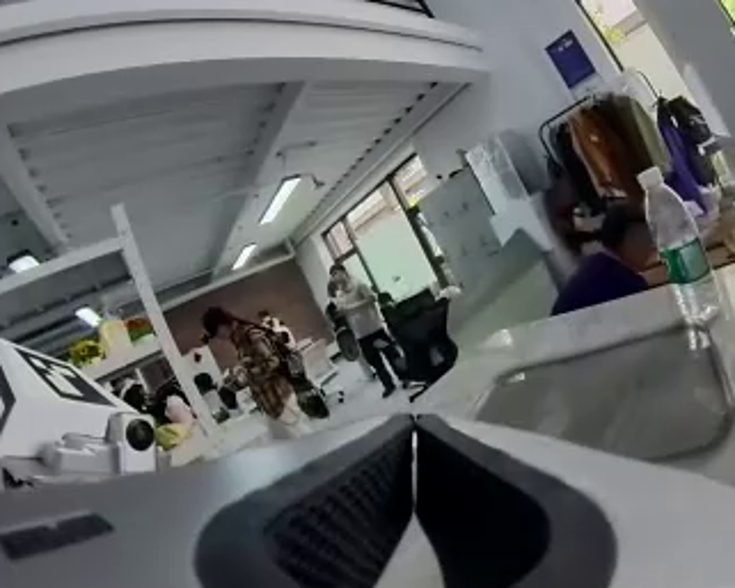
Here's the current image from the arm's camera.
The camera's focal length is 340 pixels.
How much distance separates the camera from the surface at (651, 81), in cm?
Estimated at 204.8 cm.
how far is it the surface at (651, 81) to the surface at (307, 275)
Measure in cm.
About 499.1 cm, straight-line.
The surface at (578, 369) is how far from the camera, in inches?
It's roughly 18.8 in from the lens.
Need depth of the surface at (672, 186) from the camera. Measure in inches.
I'd say 75.0 in.
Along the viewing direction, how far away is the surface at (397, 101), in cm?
About 346.0 cm.
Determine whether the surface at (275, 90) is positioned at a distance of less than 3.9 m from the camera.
Yes
